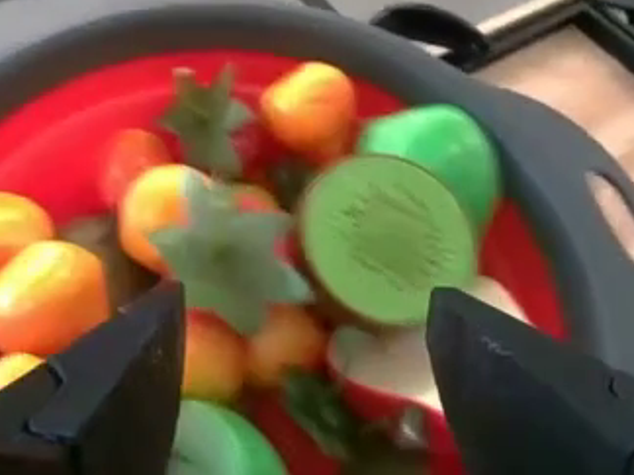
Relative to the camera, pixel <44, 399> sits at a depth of 0.063 metres.
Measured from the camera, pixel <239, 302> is 0.149 metres away.
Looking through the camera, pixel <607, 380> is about 0.076 metres away.
